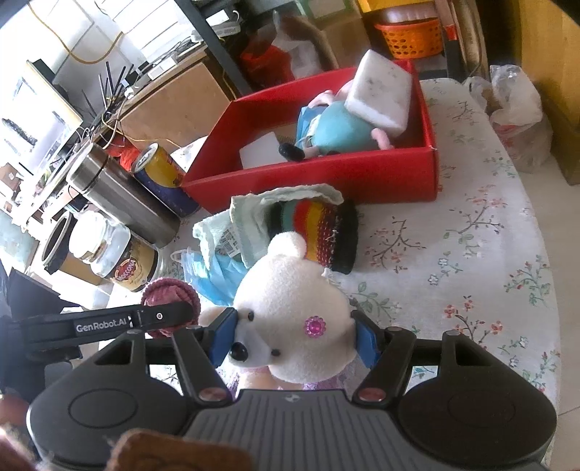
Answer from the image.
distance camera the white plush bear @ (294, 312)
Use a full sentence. The camera is separated from the white plush bear @ (294, 312) by 116 millimetres.
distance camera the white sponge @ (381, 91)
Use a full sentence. The camera is separated from the white sponge @ (381, 91) by 212 millimetres.
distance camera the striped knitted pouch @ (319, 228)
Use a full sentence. The camera is separated from the striped knitted pouch @ (319, 228) by 230 millimetres.
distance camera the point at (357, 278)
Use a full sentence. The camera is separated from the point at (357, 278) by 238 millimetres.
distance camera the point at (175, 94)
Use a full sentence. The camera is separated from the point at (175, 94) by 629 millimetres.
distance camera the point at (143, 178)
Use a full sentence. The camera is separated from the point at (143, 178) by 310 millimetres.
